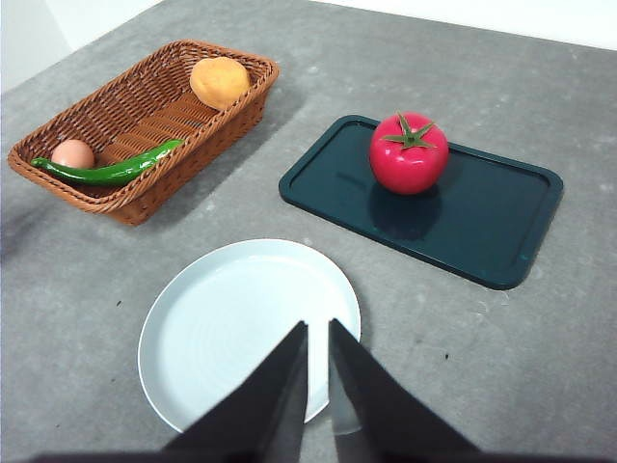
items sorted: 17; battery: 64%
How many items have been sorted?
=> 17 items have been sorted.
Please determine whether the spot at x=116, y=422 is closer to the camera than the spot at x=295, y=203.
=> Yes
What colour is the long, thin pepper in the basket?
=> The pepper is green.
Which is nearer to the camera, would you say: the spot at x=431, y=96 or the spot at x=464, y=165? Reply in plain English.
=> Closer: the spot at x=464, y=165
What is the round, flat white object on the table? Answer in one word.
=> Plate
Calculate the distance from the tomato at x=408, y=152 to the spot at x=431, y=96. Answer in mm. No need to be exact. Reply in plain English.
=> It comes to 202 millimeters.
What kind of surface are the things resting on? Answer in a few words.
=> A grey, speckled flat surface
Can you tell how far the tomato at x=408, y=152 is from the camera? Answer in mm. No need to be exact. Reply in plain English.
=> It's roughly 415 millimeters from the lens.
